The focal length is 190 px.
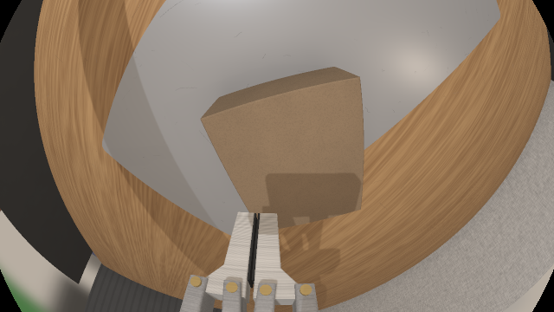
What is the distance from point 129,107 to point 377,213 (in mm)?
349

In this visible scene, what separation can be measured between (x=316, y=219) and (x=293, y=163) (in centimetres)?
6.9

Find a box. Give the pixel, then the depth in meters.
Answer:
(293, 145), 0.116 meters

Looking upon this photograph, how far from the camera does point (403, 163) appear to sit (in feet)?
0.640

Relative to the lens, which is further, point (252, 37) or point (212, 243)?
point (212, 243)

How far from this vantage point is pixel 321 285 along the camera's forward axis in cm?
43.5

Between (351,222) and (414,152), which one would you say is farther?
(351,222)

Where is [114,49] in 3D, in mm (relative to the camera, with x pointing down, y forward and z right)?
(-101, 109, -155)

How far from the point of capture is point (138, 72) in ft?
0.407

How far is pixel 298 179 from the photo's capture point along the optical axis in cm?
13.2

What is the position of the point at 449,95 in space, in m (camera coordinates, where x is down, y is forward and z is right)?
(-0.071, 0.144, 0.203)

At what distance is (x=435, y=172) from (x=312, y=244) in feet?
0.762

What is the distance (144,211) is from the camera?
23.1cm

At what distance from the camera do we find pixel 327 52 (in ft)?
0.417

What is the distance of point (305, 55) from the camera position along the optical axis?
5.06 inches

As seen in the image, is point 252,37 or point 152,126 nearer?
point 252,37

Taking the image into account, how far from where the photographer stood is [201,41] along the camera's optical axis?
0.118 metres

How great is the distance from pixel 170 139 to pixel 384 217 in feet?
1.040
